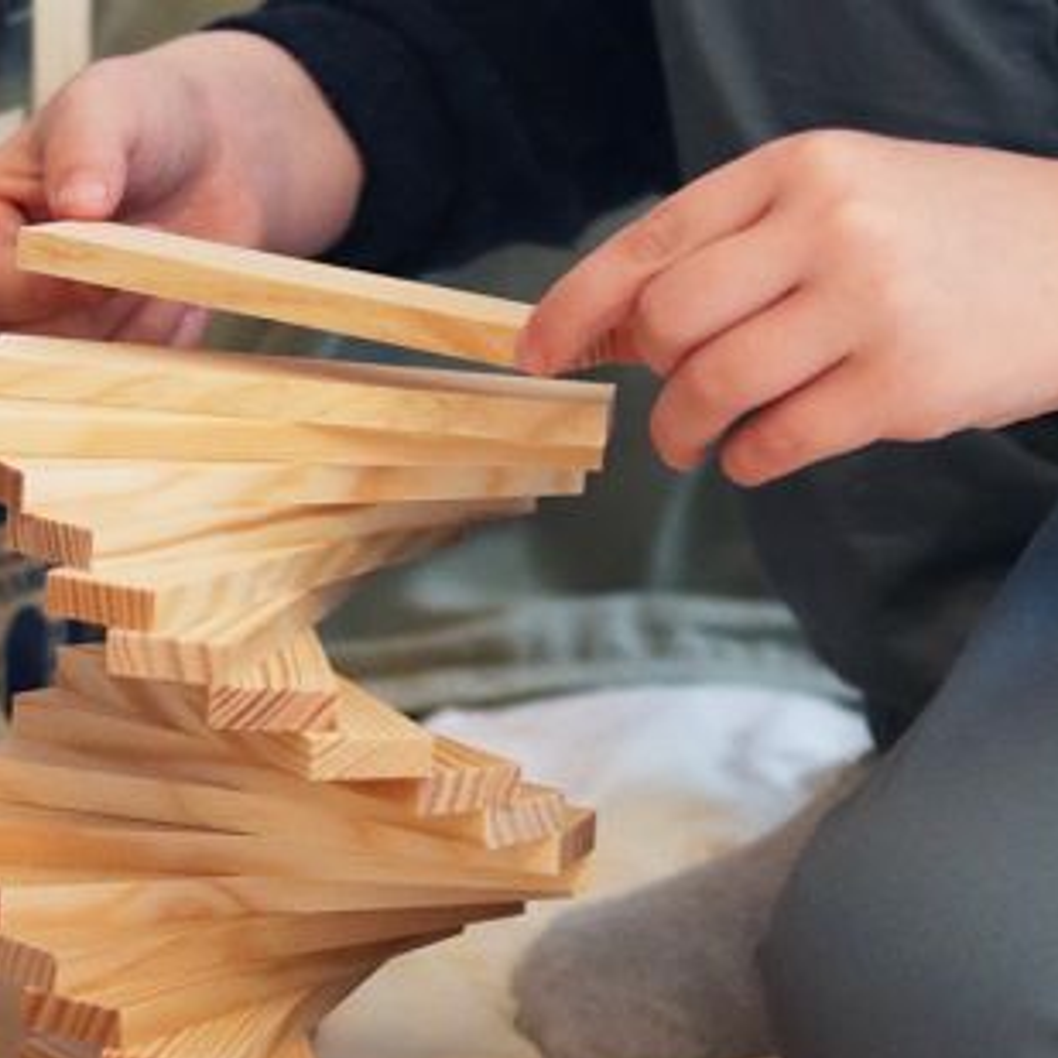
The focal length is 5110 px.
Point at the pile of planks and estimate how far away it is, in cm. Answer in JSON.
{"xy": [244, 782], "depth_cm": 94.6}
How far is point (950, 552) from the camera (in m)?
1.100
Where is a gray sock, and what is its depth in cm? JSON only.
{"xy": [665, 967], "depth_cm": 108.7}
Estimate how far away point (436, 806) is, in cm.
91.8
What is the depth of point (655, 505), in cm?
134.2
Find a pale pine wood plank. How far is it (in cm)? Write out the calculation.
Location: (279, 285)
Edge pixels: (18, 244), (518, 333)
Size in pixels = sqrt((518 - 18)**2 + (333 - 244)**2) = 508 px
Real size ~ 9.3 cm
Distance from the camera = focal length * real size / size in pixels = 5110 * 9.3 / 508 = 93.5 cm
